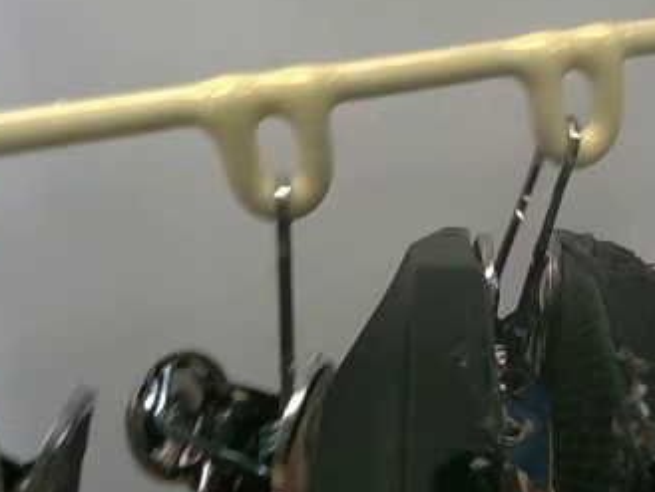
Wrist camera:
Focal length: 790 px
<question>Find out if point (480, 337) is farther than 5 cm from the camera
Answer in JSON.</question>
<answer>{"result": true}</answer>
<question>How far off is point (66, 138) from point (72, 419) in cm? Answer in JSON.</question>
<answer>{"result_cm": 10.5}</answer>
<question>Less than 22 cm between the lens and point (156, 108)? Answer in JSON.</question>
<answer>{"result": true}</answer>
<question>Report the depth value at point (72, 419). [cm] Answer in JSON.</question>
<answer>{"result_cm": 18.4}</answer>
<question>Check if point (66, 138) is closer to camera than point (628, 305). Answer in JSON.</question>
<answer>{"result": false}</answer>
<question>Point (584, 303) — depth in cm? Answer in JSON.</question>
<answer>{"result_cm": 8.0}</answer>
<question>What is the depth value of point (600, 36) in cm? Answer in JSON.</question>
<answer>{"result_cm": 9.3}</answer>
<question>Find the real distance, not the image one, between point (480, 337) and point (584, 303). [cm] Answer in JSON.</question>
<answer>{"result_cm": 1.5}</answer>
